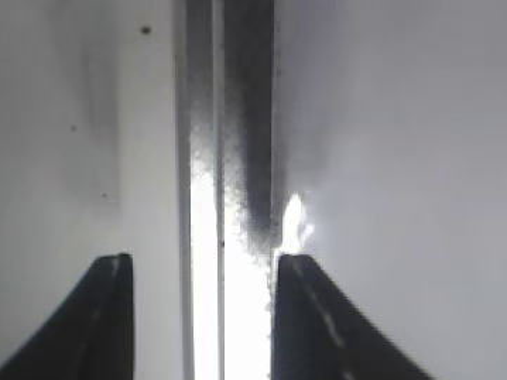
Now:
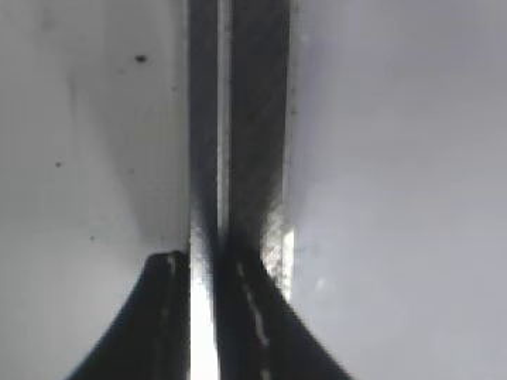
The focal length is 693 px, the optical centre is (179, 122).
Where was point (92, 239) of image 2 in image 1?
[103, 192]
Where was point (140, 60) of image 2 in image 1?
[145, 31]
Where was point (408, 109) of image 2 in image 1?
[380, 72]
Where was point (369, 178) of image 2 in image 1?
[346, 135]
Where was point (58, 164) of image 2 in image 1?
[74, 124]
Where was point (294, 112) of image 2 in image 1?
[280, 75]
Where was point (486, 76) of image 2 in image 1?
[446, 43]
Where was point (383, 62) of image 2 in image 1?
[356, 31]
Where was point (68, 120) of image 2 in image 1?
[83, 84]
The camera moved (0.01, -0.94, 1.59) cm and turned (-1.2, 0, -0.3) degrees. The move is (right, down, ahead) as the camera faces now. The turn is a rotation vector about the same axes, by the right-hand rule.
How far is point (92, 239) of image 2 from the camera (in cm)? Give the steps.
Same point in image 1: (103, 192)
Lens distortion: small
Corrected for the turn = (103, 192) rotated by (1.2, 0, 0.3) degrees = (103, 177)
Disparity in y = 177 − 239 = -62 px
Pixels from centre = 177 − 122 = 55 px
Depth = (focal length × move down − pixels from centre × move ahead) ÷ disparity = (693 × (-0.94) − 55 × 1.59) ÷ (-62) = (-651.42 − 87.45) ÷ (-62) = -738.87 ÷ (-62) = 11.9 cm
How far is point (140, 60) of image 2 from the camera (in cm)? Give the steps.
Same point in image 1: (145, 31)
Lens distortion: small
Corrected for the turn = (145, 31) rotated by (1.2, 0, 0.3) degrees = (145, 16)
Disparity in y = 16 − 60 = -44 px
Pixels from centre = 16 − 122 = -106 px
Depth = (focal length × move down − pixels from centre × move ahead) ÷ disparity = (693 × (-0.94) − (-106) × 1.59) ÷ (-44) = (-651.42 − (-168.54)) ÷ (-44) = -482.88 ÷ (-44) = 11.0 cm
